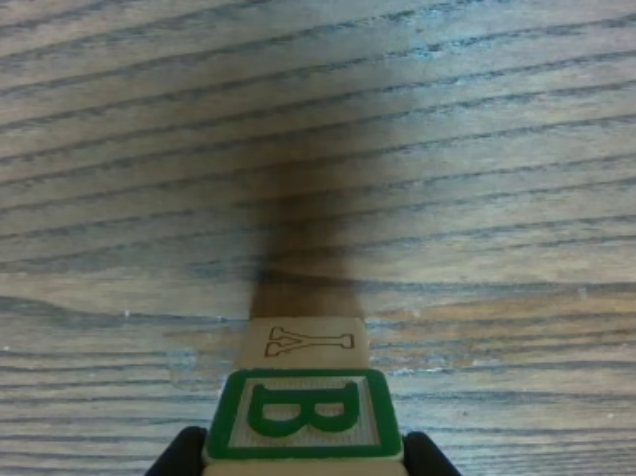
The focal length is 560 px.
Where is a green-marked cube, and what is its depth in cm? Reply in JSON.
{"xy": [294, 413], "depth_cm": 8.9}
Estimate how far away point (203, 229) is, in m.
0.14
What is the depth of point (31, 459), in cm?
15.5
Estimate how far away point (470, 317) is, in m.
0.14
